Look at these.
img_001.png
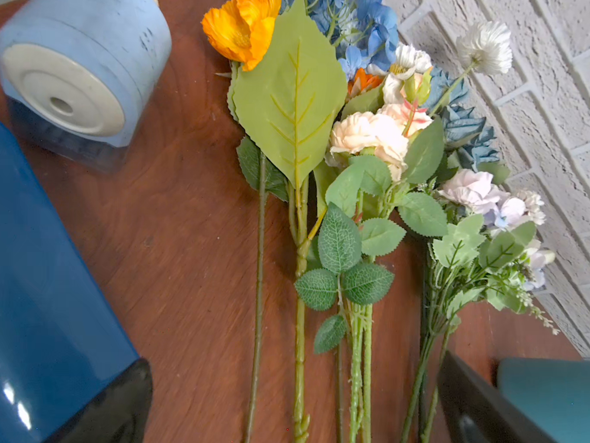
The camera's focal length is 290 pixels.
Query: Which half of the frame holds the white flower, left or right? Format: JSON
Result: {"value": "right"}
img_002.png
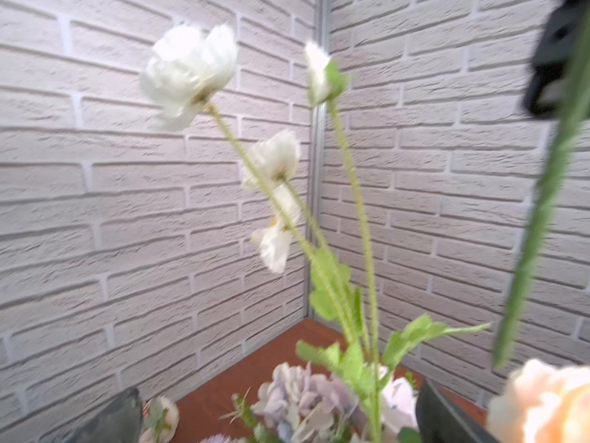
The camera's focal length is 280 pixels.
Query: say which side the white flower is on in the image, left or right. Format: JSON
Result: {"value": "left"}
